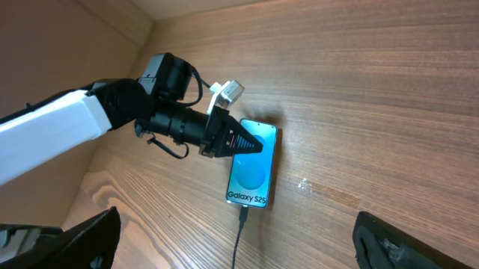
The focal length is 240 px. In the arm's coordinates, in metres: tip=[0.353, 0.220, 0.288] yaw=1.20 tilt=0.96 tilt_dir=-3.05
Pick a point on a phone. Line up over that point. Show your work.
Phone: pixel (251, 167)
Going straight down, the gripper lands at: (355, 233)
Offset right in the picture: about -0.135 m
Offset up in the picture: about 0.100 m
Picture right, in the arm's axes = (cos(yaw), sin(yaw)) = (cos(1.20), sin(1.20)) = (0.362, 0.932)
Picture up, in the arm's axes = (-sin(yaw), cos(yaw)) = (-0.932, 0.362)
Move = offset right * picture right + offset up * picture up = -0.135 * (0.362, 0.932) + 0.100 * (-0.932, 0.362) = (-0.142, -0.090) m
Target = tip + move = (0.353, 0.220) + (-0.142, -0.090) = (0.211, 0.130) m
Length of the move = sqrt((-0.142)^2 + (-0.090)^2) = 0.168 m
Already lined up (within 0.02 m)? 0.168 >= 0.02, so no
